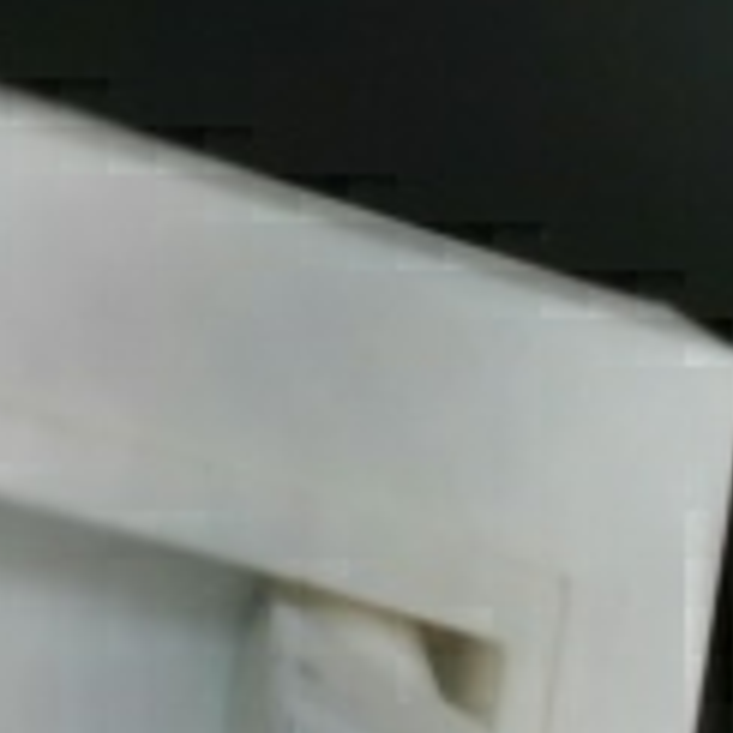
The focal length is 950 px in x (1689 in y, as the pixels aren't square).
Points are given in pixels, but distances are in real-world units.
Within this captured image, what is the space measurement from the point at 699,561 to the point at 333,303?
0.05 m

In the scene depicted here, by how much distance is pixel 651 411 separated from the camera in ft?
0.42

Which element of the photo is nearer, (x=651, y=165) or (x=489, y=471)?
(x=489, y=471)

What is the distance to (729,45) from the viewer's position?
0.496 ft

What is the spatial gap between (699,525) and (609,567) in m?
0.01

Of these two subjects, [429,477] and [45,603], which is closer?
[429,477]

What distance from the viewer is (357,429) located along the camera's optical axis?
123 mm

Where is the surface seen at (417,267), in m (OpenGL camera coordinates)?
(0.007, 0.007, -0.122)

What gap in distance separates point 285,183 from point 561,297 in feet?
0.15

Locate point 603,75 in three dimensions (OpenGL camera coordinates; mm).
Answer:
(37, 25, -150)

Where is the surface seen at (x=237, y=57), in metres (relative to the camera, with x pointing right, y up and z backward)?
(-0.019, 0.026, -0.144)

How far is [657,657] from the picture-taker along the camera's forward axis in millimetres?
130

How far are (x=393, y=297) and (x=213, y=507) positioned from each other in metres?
0.03

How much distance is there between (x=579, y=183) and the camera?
0.15 meters

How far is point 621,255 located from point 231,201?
6.7cm

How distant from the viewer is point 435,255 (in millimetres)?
123

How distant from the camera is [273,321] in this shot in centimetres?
12.0

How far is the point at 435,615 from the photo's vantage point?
0.415 feet

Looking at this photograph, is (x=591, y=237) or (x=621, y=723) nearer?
(x=621, y=723)

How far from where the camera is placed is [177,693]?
15.0 centimetres
